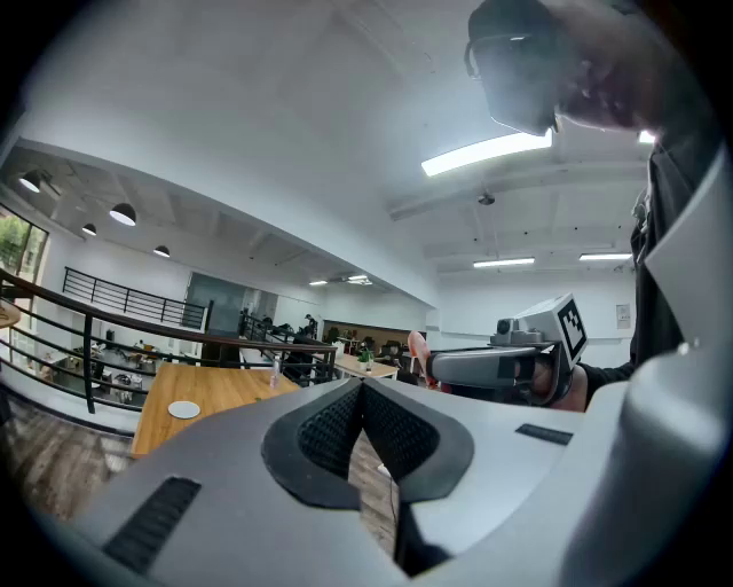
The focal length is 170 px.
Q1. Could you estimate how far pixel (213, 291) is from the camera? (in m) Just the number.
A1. 4.58

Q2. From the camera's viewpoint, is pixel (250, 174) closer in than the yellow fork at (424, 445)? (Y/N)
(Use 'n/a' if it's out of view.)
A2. n/a

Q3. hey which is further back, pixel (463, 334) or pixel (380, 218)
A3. pixel (463, 334)

